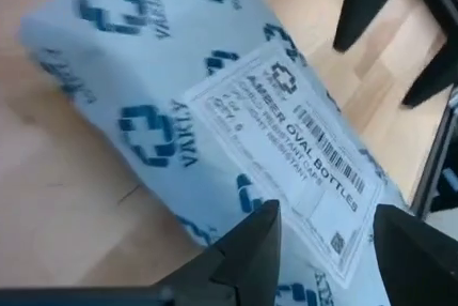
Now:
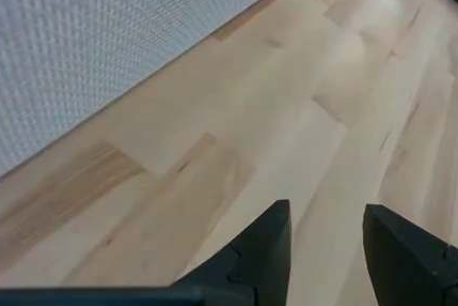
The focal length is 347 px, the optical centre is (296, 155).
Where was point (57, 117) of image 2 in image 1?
out of view
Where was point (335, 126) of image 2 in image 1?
[21, 131]
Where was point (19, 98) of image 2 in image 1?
out of view
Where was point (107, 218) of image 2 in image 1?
out of view
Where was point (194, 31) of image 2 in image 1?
out of view
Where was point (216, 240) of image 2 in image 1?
out of view
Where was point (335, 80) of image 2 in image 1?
hidden
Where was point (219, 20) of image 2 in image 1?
out of view
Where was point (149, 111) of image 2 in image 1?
out of view
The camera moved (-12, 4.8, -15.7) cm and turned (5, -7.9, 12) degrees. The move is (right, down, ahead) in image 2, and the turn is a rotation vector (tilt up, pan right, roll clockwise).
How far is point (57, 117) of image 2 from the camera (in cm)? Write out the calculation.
In image 1: out of view, so can't triangulate
Depth ≈ 18.5 cm
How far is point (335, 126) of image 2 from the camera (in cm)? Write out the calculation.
In image 1: (21, 131)
Lens distortion: too large to triangulate
Depth ≈ 30.2 cm
